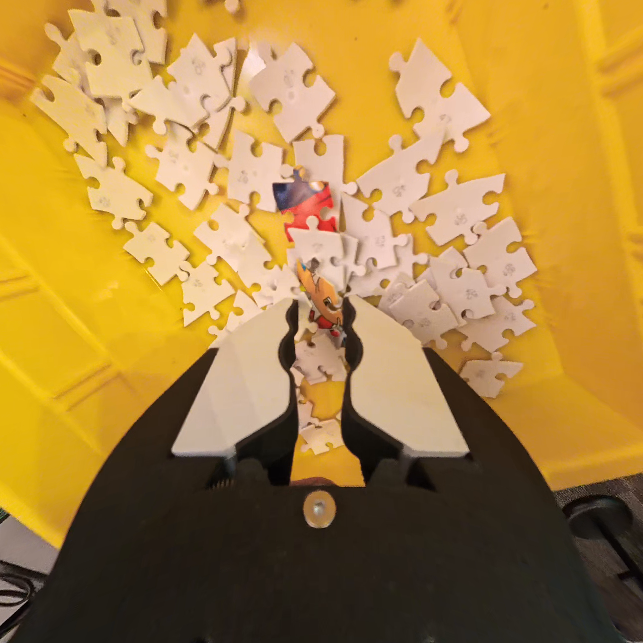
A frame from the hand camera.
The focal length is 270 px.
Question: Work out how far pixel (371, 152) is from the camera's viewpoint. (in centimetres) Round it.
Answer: The camera is 12 cm from pixel (371, 152).

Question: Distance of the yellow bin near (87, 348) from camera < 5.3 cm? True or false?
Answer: false

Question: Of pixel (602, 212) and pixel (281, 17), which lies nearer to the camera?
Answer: Pixel (602, 212), by the look of it.

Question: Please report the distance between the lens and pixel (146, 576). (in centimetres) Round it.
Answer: 4 cm, roughly.

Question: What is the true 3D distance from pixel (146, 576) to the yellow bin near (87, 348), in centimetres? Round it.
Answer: 11 cm or so.

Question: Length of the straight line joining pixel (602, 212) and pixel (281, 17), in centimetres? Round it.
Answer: Somewhere around 14 cm.

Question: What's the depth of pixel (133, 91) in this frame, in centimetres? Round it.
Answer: About 12 cm from the camera.

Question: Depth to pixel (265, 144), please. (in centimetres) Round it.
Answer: That's 12 cm.

